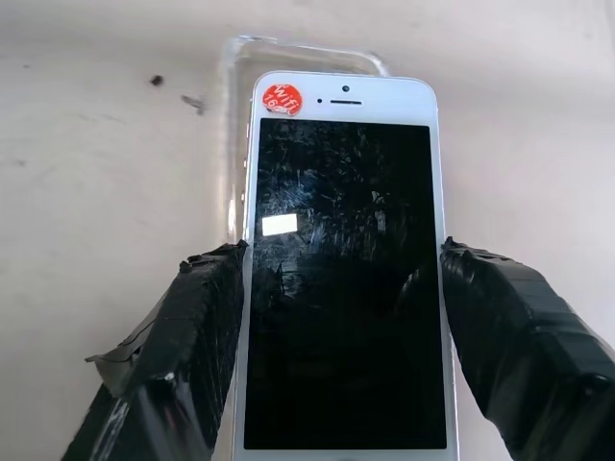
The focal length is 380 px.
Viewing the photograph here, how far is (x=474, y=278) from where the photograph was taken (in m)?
0.080

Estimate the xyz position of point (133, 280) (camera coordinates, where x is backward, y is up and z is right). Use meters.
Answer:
(-0.099, -0.014, -0.045)

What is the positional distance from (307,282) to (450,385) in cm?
4.3

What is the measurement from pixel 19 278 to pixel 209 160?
0.188 feet

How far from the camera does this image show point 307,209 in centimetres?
10.0

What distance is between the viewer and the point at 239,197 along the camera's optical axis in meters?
0.113

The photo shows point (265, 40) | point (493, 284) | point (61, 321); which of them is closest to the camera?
point (493, 284)

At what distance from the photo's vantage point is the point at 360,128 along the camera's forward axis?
109 mm

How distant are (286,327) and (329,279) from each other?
0.63 inches

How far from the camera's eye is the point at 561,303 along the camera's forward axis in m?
0.064

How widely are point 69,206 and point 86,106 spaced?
0.030 meters

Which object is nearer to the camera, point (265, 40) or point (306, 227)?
point (306, 227)

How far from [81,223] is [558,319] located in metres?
0.109

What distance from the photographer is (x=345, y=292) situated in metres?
0.095

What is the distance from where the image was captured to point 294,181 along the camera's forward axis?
0.102 meters

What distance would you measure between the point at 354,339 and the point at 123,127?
0.087 m

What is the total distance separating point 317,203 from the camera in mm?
101

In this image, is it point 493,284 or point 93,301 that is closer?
point 493,284

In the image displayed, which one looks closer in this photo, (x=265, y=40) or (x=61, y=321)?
(x=61, y=321)

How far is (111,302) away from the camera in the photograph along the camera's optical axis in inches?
3.79

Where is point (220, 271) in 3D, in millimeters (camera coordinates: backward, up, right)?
(-77, -9, -17)

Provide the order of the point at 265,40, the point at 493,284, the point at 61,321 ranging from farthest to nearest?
the point at 265,40
the point at 61,321
the point at 493,284

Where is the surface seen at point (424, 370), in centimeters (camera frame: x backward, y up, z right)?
(-9.2, -3.4, 2.9)
